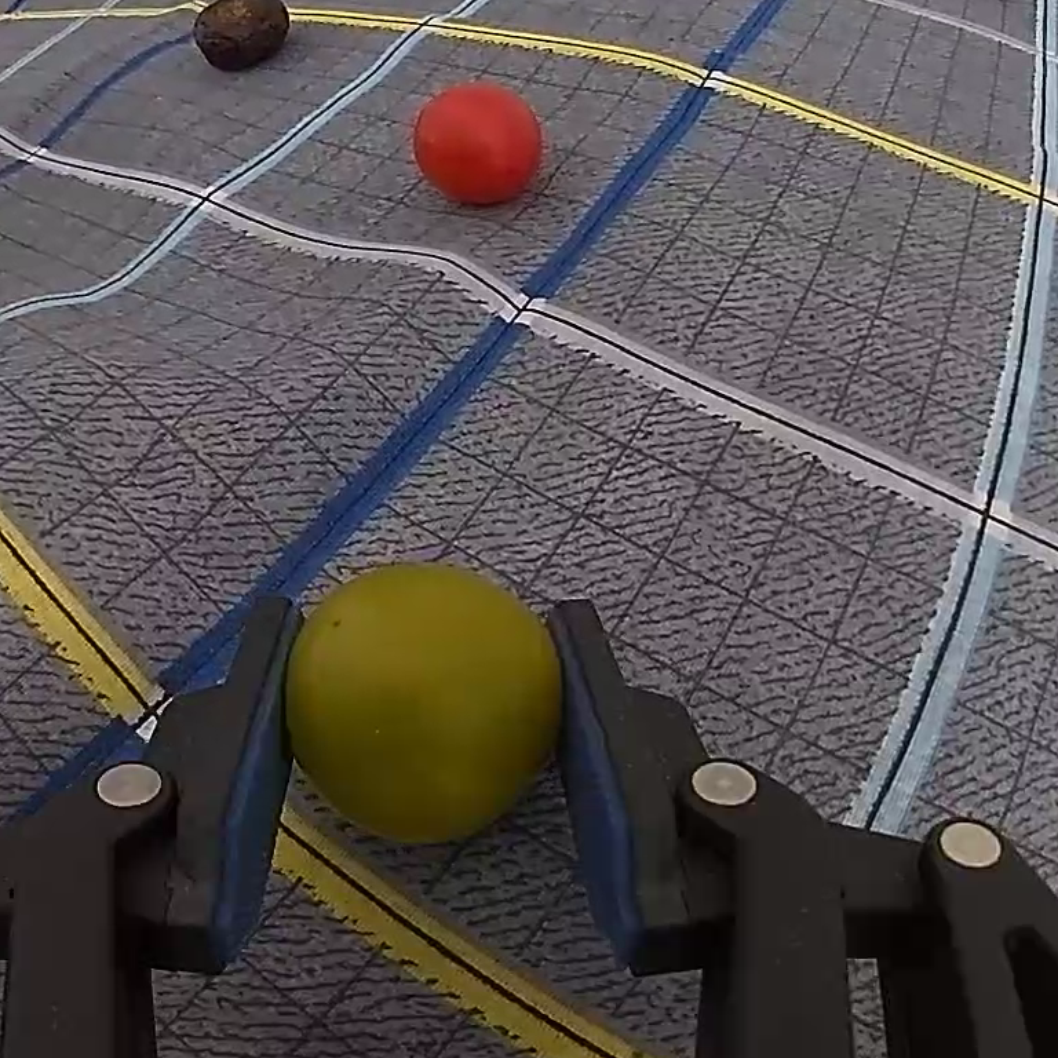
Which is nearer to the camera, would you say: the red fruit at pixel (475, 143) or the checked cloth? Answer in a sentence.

Pretty sure it's the checked cloth.

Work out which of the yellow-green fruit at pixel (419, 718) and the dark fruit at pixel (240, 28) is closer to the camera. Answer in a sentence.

The closer one is the yellow-green fruit.

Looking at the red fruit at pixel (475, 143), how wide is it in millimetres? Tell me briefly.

Approximately 32mm.

